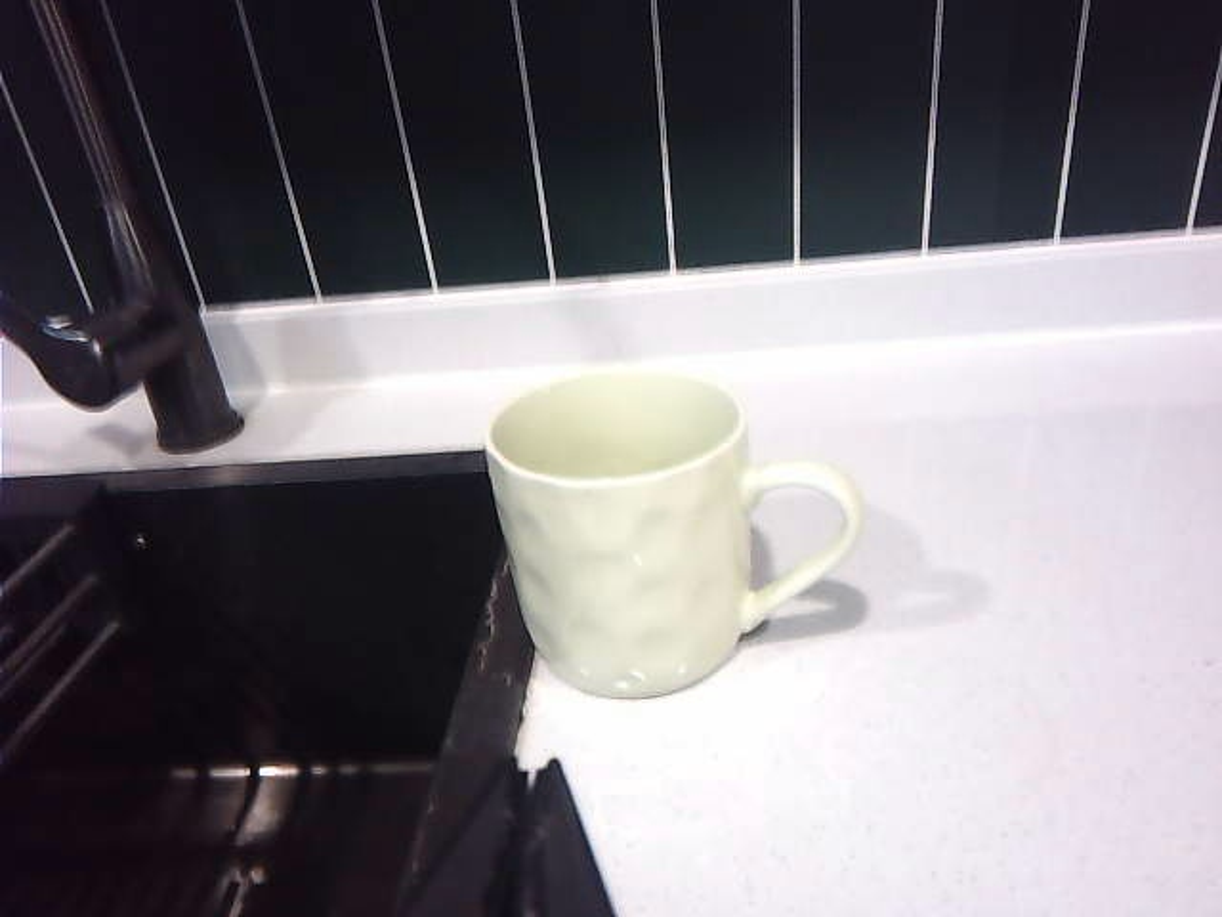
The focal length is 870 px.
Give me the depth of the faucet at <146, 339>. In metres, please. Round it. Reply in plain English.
Seen from the camera, the faucet at <146, 339> lies at a depth of 0.47 m.
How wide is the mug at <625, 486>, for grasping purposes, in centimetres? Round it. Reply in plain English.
The mug at <625, 486> measures 10 cm across.
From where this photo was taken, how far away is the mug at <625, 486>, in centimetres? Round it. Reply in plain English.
The mug at <625, 486> has a depth from the camera of 26 cm.
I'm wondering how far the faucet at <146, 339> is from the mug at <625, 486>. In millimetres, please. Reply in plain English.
The direct distance between the mug at <625, 486> and the faucet at <146, 339> works out to 343 mm.
